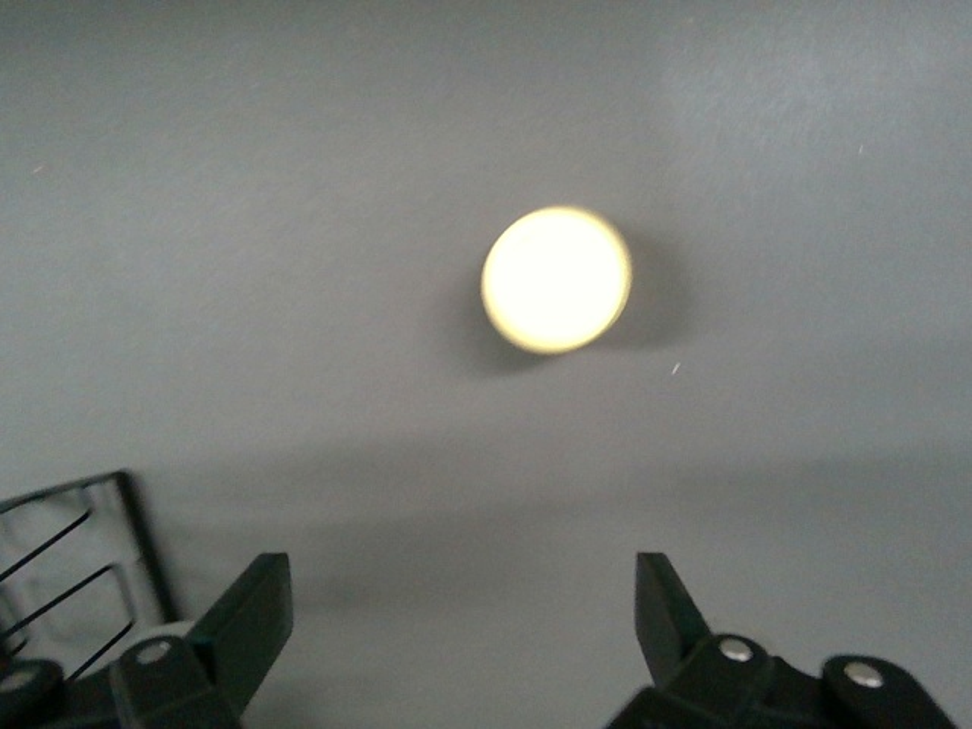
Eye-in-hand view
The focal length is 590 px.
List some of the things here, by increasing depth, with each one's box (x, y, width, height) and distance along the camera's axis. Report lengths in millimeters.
1. round white object: [481, 207, 151, 147]; 239 mm
2. black wire rack: [0, 471, 181, 208]; 381 mm

